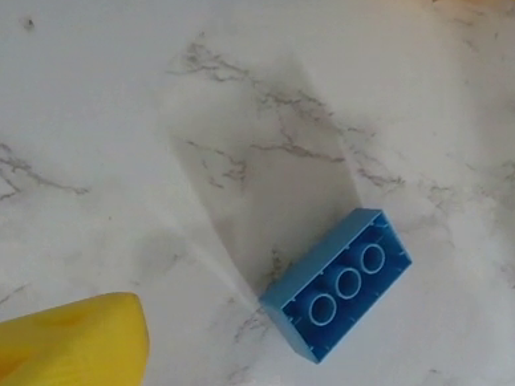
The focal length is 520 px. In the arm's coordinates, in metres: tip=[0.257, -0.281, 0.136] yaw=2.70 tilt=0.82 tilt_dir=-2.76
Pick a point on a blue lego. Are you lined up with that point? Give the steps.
Blue lego: pixel (324, 295)
Going straight down, the gripper lands at: (149, 250)
Offset right in the picture: about 0.065 m
Offset up in the picture: about -0.020 m
Picture right, in the arm's axes = (cos(yaw), sin(yaw)) = (cos(2.70), sin(2.70)) = (-0.904, 0.427)
Picture up, in the arm's axes = (-sin(yaw), cos(yaw)) = (-0.427, -0.904)
Move = offset right * picture right + offset up * picture up = 0.065 * (-0.904, 0.427) + (-0.020) * (-0.427, -0.904) = (-0.050, 0.046) m
New position = tip + move = (0.257, -0.281) + (-0.050, 0.046) = (0.207, -0.235) m
Distance to move = sqrt((-0.050)^2 + 0.046^2) = 0.068 m
Lined up (within 0.02 m)? 0.068 >= 0.02, so no
